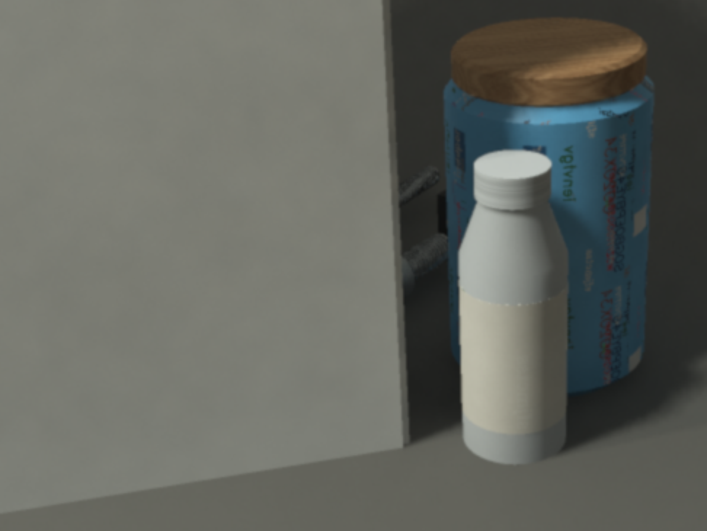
Can you tell how far point [181, 9] is from the camera?
The depth is 0.494 m.
Please tell me the depth of the jar at [592, 153] as seen from the camera.
I'd estimate 0.569 m.
How far is the bottle at [514, 313] from where the picture was taken?
Depth: 0.548 m.
Would point [409, 189] be farther from the viewpoint than point [15, 264]?
Yes.
